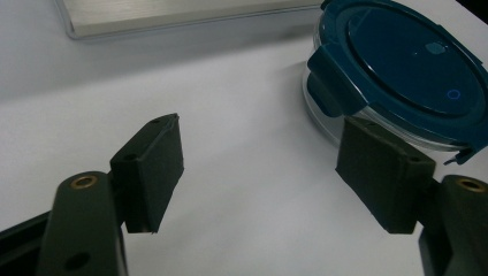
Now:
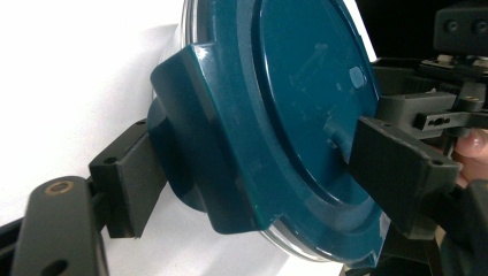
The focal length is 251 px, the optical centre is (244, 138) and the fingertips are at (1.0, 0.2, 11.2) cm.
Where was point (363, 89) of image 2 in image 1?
[445, 53]
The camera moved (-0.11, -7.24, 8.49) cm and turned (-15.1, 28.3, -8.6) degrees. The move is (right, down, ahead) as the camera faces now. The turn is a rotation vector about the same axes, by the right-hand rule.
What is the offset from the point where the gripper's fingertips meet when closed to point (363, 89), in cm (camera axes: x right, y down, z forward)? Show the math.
In image 1: (445, 53)
Lens distortion: small
Without the rotation = (445, 53) rotated by (15.1, -28.3, 8.6) degrees = (313, 20)
Parallax in y = 20 - 89 = -69 px
Pixels from centre = 20 - 138 = -118 px
Depth = (focal length · move down - pixels from centre · move ahead) / parallax = (251 · (-7.24) - (-118) · 8.49) / (-69) = (-1817.24 - (-1001.82)) / (-69) = -815.42 / (-69) = 11.8 cm
Right of the camera = (x - centre x) · depth / focal length = (363 - 244) · 11.8 / 251 = 5.6 cm
Down from the camera = (y - centre y) · depth / focal length = (89 - 138) · 11.8 / 251 = -2.3 cm
From the fingertips = (right, down, depth) - fingertips = (5.6, -2.3, 11.8) - (1.0, 0.2, 11.2) = (4.6, -2.5, 0.6) cm
Between the fingers? no
